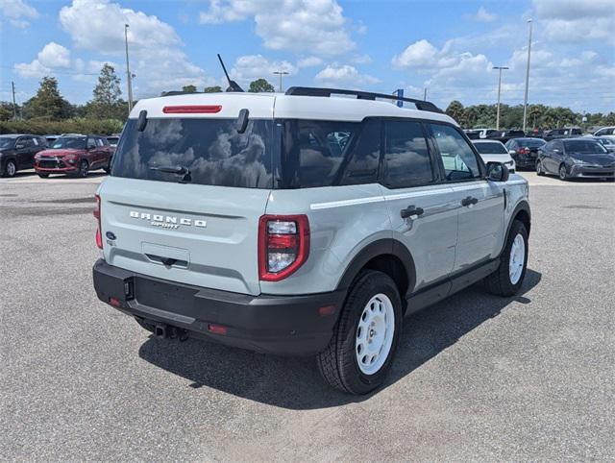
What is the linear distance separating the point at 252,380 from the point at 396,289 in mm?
1245

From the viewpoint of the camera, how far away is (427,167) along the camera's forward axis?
14.4 feet

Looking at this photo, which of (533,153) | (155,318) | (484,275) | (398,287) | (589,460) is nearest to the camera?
(589,460)

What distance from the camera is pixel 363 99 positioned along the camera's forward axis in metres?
3.98

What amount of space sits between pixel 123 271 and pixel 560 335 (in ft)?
12.4

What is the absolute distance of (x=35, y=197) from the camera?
15258 millimetres

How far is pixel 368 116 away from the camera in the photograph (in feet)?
12.5

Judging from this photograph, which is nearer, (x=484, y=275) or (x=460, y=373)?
(x=460, y=373)

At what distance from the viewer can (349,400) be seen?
12.1 feet

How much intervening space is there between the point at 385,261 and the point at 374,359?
2.32 feet

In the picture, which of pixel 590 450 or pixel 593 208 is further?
pixel 593 208

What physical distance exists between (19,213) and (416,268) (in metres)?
10.8

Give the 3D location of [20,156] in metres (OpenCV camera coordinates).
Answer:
(-12.02, -3.16, 22.52)

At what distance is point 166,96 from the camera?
12.5ft

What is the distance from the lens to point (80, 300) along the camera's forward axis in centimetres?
577

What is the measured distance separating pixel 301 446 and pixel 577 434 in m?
1.66

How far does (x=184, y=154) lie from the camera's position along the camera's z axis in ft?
11.5

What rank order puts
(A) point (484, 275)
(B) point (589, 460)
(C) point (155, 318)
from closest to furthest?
(B) point (589, 460)
(C) point (155, 318)
(A) point (484, 275)

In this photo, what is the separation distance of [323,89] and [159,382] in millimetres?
2381

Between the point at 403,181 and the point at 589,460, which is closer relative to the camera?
the point at 589,460

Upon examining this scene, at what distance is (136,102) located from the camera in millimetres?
4062

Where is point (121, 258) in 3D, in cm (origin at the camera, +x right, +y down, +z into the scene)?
(-132, 19, 380)

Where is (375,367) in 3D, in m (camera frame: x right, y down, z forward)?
(0.48, 0.97, 3.81)
